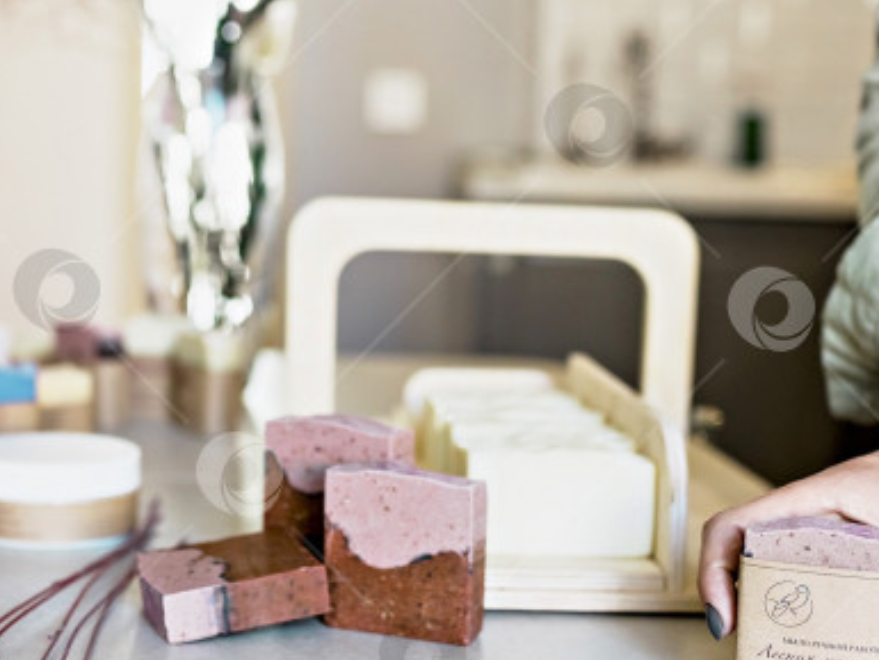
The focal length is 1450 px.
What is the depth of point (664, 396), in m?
1.039
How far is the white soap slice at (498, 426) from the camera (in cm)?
102.5
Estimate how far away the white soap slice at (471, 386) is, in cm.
117.1
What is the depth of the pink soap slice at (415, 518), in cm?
78.3
